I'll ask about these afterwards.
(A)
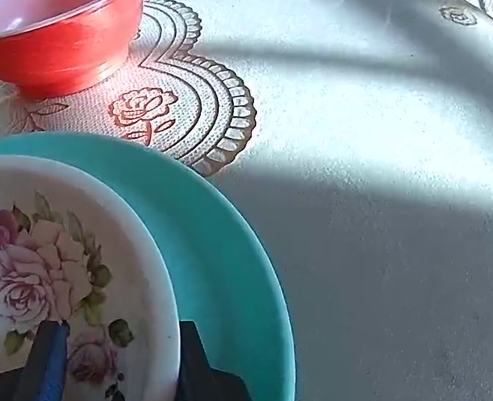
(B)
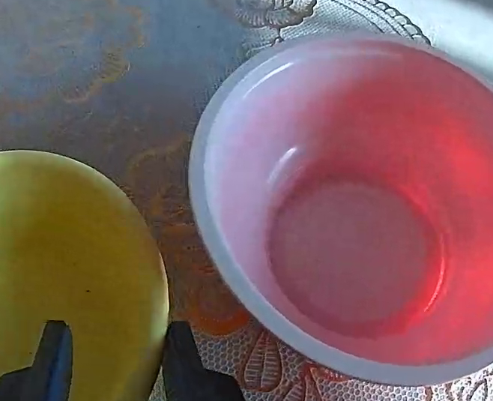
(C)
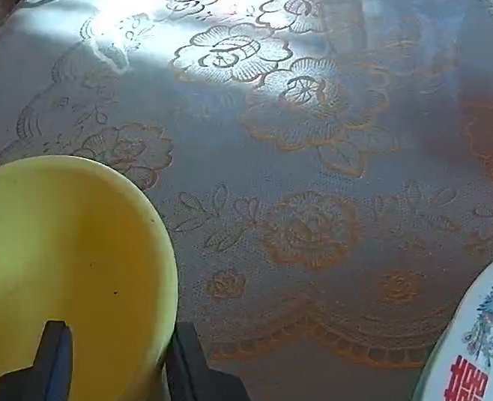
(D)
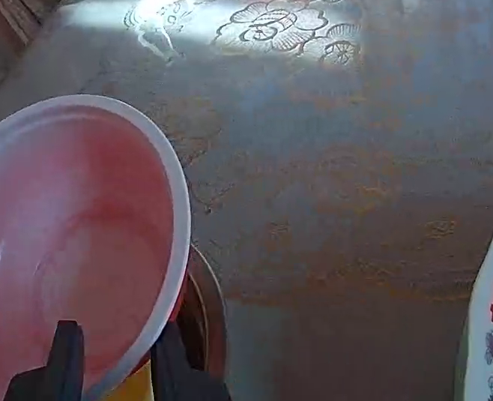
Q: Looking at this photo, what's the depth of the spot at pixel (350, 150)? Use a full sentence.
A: The spot at pixel (350, 150) has a depth from the camera of 289 mm.
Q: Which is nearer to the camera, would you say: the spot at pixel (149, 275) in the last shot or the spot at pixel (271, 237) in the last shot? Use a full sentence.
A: Looking at the spot at pixel (149, 275) in the last shot and the spot at pixel (271, 237) in the last shot, what sits nearer the lens is the spot at pixel (149, 275) in the last shot.
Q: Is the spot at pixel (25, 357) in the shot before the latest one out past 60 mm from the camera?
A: Yes
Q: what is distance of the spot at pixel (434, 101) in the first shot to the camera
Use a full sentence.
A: Measured from the camera, the spot at pixel (434, 101) in the first shot is 212 mm away.
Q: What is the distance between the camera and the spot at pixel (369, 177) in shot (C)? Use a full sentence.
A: The distance from the camera to the spot at pixel (369, 177) in shot (C) comes out to 282 mm.
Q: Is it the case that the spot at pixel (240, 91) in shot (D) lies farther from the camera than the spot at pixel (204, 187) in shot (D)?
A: Yes
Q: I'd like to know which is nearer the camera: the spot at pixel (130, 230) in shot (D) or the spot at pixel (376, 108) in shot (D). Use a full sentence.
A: Depth-wise, of the spot at pixel (130, 230) in shot (D) and the spot at pixel (376, 108) in shot (D), the nearer is the spot at pixel (130, 230) in shot (D).
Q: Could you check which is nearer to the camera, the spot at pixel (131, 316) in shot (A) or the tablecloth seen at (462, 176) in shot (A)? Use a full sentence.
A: Of the spot at pixel (131, 316) in shot (A) and the tablecloth seen at (462, 176) in shot (A), the camera is closer to the spot at pixel (131, 316) in shot (A).
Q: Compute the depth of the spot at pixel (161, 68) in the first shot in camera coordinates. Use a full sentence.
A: The distance from the camera to the spot at pixel (161, 68) in the first shot comes out to 237 mm.
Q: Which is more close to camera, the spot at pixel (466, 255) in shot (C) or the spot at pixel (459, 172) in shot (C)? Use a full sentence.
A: Of the spot at pixel (466, 255) in shot (C) and the spot at pixel (459, 172) in shot (C), the one in front from the camera's view is the spot at pixel (466, 255) in shot (C).
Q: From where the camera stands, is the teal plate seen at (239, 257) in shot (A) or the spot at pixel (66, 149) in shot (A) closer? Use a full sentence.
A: Comparing the teal plate seen at (239, 257) in shot (A) with the spot at pixel (66, 149) in shot (A), the nearer to the camera is the teal plate seen at (239, 257) in shot (A).
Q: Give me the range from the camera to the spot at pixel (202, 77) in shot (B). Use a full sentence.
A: The spot at pixel (202, 77) in shot (B) lies at roughly 218 mm from the camera.
